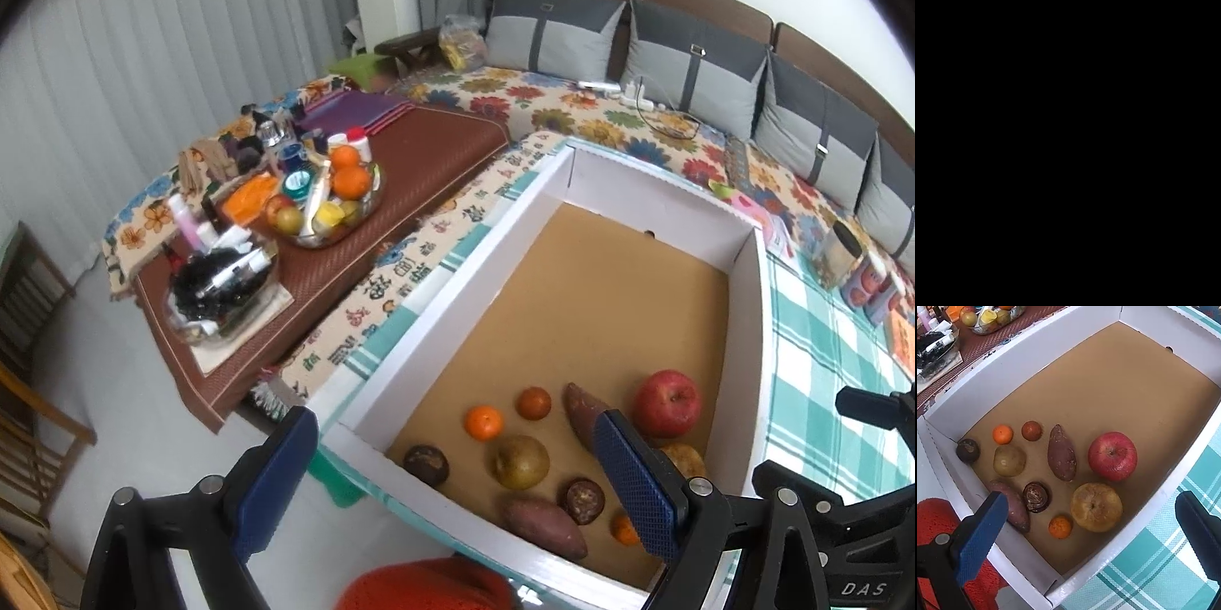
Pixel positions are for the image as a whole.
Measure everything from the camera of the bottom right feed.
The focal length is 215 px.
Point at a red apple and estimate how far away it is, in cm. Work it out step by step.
Pixel: (1112, 455)
Endpoints: (1095, 439), (1130, 474)
Apparent span = sqrt((1130 - 1095)^2 + (474 - 439)^2) = 49 px
True span: about 6.4 cm
Depth = focal length * true span / apparent span = 215 * 6.4 / 49 = 28.1 cm
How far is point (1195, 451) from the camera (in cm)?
21.9
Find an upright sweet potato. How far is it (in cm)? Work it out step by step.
Pixel: (1062, 453)
Endpoints: (1046, 456), (1074, 450)
Apparent span = sqrt((1074 - 1046)^2 + (456 - 450)^2) = 29 px
True span: about 3.8 cm
Depth = focal length * true span / apparent span = 215 * 3.8 / 29 = 28.2 cm
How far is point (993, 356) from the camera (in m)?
0.285
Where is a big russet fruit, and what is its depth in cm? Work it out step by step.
Pixel: (1096, 506)
Endpoints: (1069, 508), (1122, 508)
Apparent span = 1122 - 1069 = 53 px
True span: about 6.3 cm
Depth = focal length * true span / apparent span = 215 * 6.3 / 53 = 25.6 cm
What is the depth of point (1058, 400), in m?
0.359
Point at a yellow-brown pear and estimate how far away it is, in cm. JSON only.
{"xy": [1009, 460], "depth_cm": 27.5}
